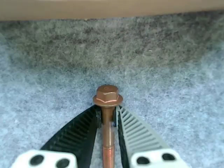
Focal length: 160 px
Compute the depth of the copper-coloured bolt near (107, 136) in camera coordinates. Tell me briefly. 4.6 in from the camera.
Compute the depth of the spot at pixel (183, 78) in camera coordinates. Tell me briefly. 4.3 in from the camera.
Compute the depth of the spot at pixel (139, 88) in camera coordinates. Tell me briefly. 4.4 in from the camera.
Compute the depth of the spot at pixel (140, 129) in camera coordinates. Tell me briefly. 3.7 in from the camera.
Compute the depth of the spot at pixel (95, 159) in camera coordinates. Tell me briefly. 5.1 in from the camera.
